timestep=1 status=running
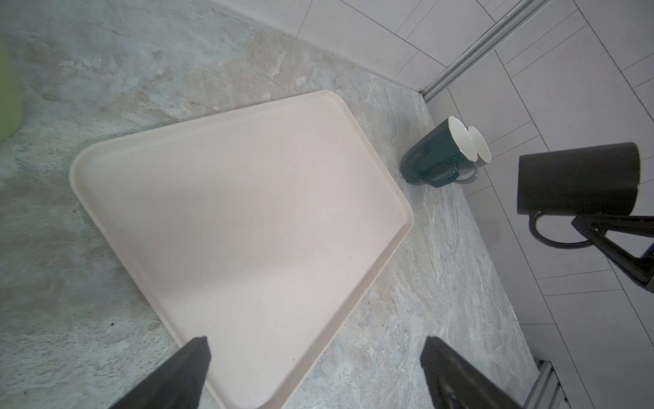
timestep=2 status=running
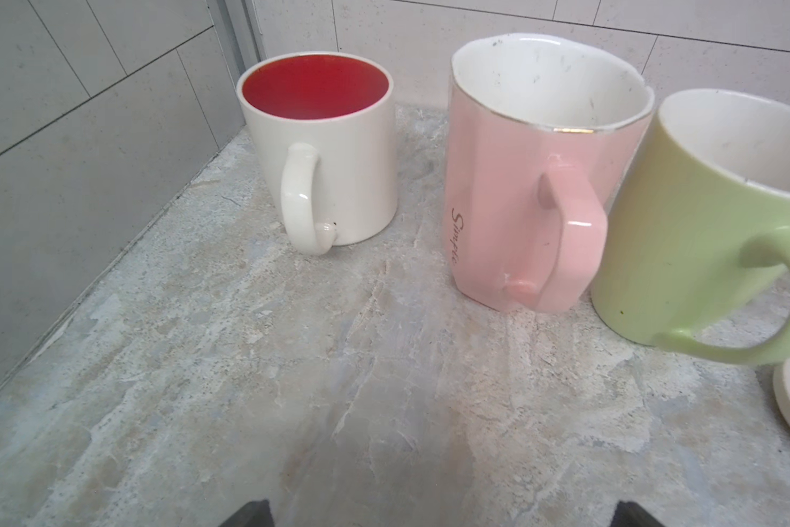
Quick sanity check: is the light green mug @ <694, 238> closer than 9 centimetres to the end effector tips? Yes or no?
No
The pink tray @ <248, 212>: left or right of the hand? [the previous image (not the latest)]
Left
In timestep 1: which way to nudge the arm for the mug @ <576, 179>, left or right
Right
